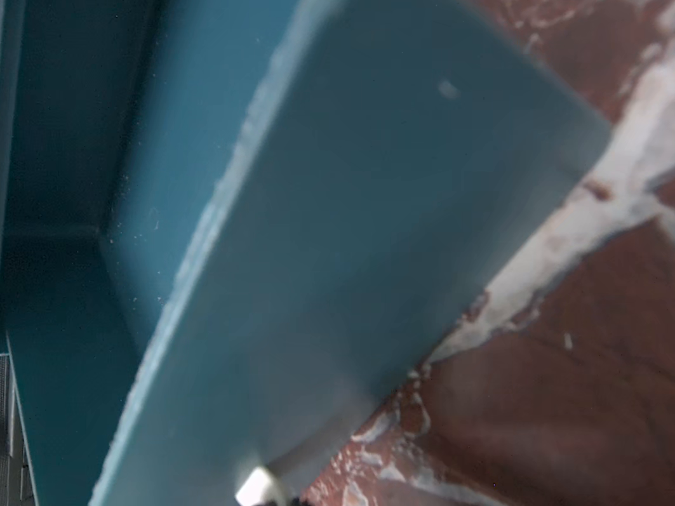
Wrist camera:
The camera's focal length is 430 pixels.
(1) What's the range from the camera to the point at (486, 4)?
Solution: 99 mm.
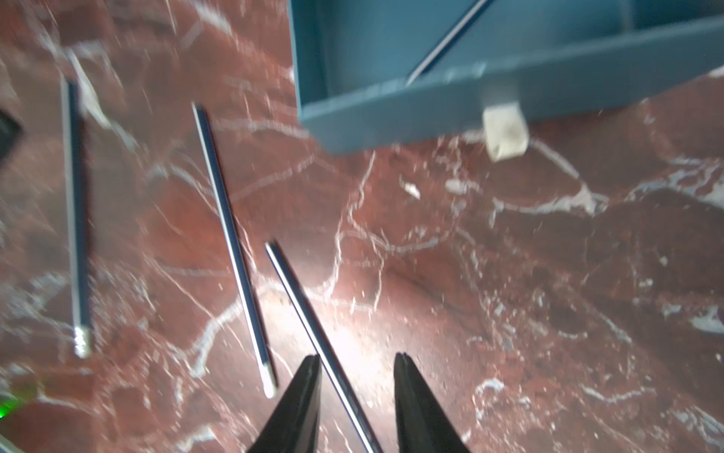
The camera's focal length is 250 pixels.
(2) What's the range from the camera to the point at (247, 199)?
Solution: 176 mm.
